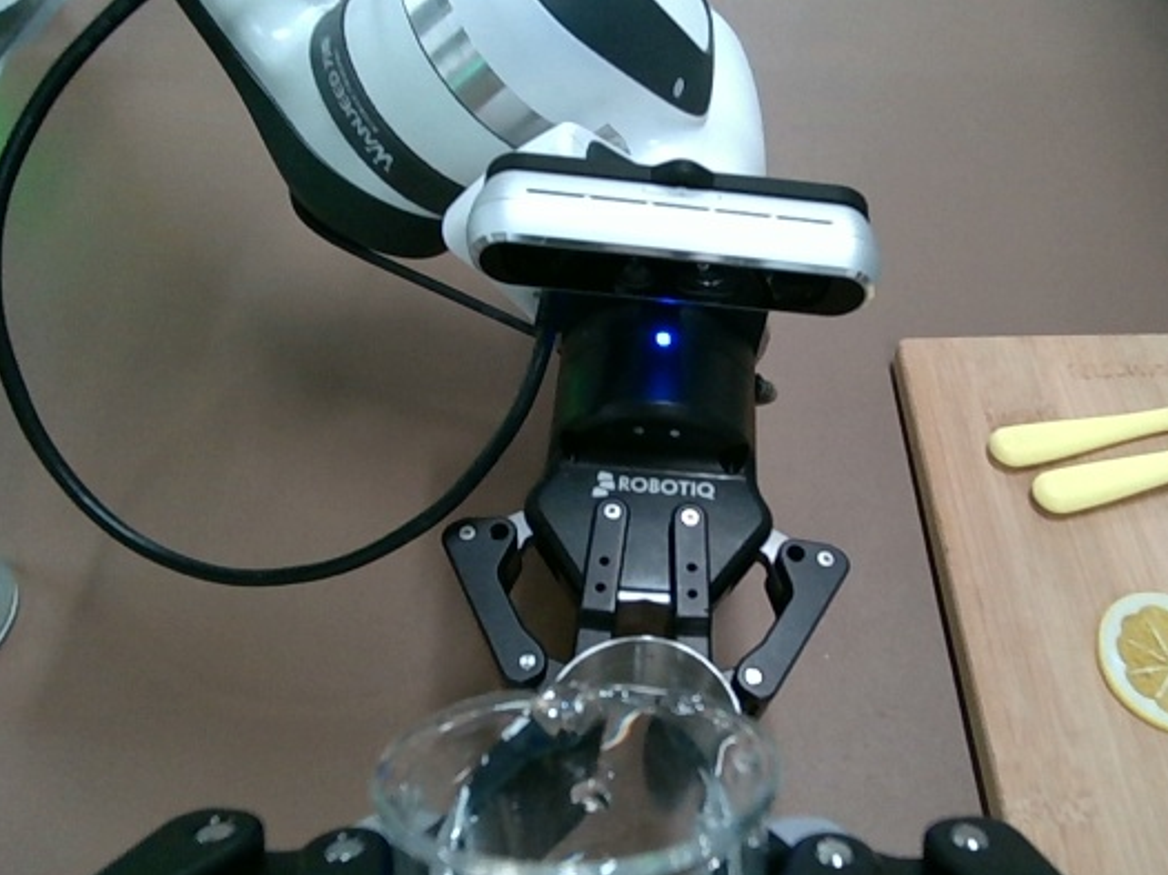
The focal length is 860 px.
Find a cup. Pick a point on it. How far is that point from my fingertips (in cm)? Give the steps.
Where the fingertips would meet: at (617, 776), depth ≈ 16.4 cm
Cup: at (576, 827), depth ≈ 12.7 cm
Ahead = object depth − fingertip depth = 12.7 − 16.4 = -3.7 cm
Right of the fingertips ≈ -0.4 cm
Down from the fingertips ≈ -0.6 cm
Total distance = √(ahead² + right² + down²) = √((-3.7)² + (-0.4)² + (-0.6)²) = 3.8 cm
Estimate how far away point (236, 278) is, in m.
0.50
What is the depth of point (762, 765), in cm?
13.0
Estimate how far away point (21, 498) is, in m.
0.42
